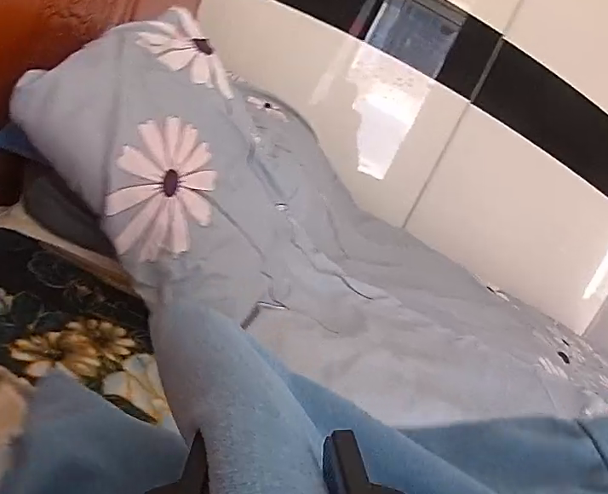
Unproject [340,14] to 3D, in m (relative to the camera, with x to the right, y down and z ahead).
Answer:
(0.128, -0.769, 1.619)

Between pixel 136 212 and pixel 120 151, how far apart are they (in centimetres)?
6.4

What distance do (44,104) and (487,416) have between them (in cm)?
69.1

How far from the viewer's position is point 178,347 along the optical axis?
0.137 metres

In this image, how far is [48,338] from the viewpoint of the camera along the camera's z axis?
1.586 ft

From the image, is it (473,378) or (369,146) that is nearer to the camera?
(473,378)

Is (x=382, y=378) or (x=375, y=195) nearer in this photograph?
(x=382, y=378)

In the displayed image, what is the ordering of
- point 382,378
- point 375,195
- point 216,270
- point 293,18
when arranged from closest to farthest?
point 216,270 → point 382,378 → point 293,18 → point 375,195

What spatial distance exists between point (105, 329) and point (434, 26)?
5.037ft

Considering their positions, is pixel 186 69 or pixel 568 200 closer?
pixel 186 69

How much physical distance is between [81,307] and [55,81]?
25.6 centimetres

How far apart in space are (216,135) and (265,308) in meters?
0.220

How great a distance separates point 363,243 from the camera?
4.017 ft

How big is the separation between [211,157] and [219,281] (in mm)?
146

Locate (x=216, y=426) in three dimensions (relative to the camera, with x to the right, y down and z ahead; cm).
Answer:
(-1.9, 4.0, 11.1)

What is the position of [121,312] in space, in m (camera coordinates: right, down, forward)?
(-0.217, 0.075, 0.596)

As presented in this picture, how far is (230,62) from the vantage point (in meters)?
1.649

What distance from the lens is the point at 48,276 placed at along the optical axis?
0.582 meters

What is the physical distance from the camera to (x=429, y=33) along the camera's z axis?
165.2 centimetres

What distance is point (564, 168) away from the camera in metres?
1.807

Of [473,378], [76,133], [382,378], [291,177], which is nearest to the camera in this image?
[76,133]

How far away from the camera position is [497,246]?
1.886m

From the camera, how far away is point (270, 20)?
5.293 ft
